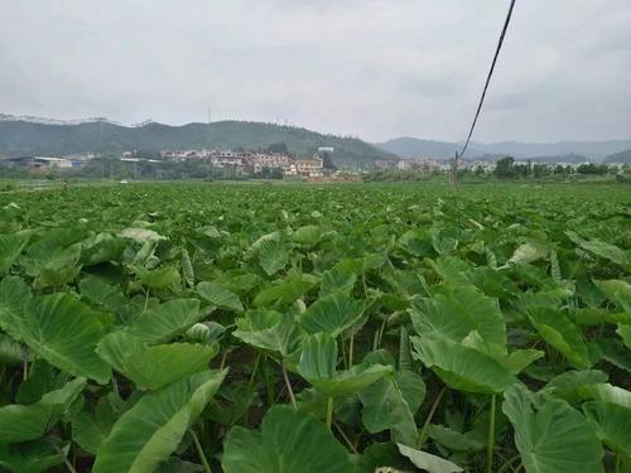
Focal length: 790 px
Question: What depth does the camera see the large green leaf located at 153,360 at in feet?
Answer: 8.6

